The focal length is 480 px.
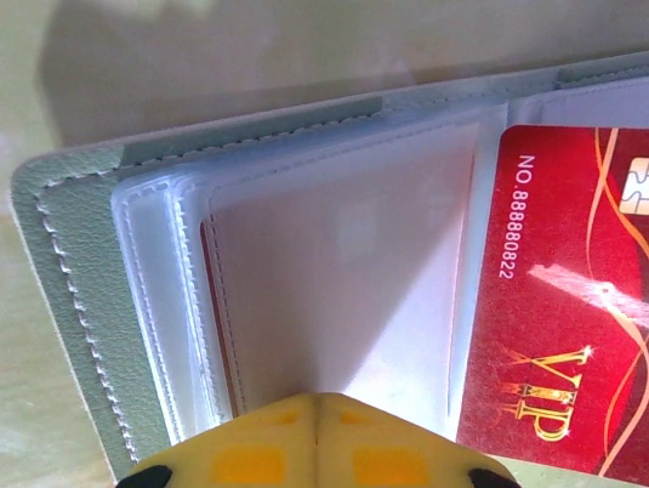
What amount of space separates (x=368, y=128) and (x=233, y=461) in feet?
0.184

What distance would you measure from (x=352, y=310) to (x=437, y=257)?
0.84 inches

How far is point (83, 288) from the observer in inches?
2.72

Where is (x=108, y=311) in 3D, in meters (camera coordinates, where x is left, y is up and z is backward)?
(0.033, -0.010, -0.072)

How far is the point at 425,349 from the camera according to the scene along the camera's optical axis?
106 millimetres

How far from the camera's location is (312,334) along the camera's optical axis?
87 millimetres

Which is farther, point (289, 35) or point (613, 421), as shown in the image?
point (613, 421)

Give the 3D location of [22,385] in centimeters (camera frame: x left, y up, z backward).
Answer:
(4.8, -2.2, -7.4)

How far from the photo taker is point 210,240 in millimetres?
71

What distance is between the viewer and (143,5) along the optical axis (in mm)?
62

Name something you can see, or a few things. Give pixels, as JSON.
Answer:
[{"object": "clear sleeves", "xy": [336, 277]}]

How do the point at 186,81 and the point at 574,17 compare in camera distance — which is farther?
the point at 574,17

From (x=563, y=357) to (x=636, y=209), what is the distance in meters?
0.035

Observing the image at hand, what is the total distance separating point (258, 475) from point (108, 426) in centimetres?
3.5

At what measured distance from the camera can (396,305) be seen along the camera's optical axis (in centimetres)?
9.6

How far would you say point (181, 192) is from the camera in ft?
0.218

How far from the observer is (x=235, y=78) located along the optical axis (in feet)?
0.235
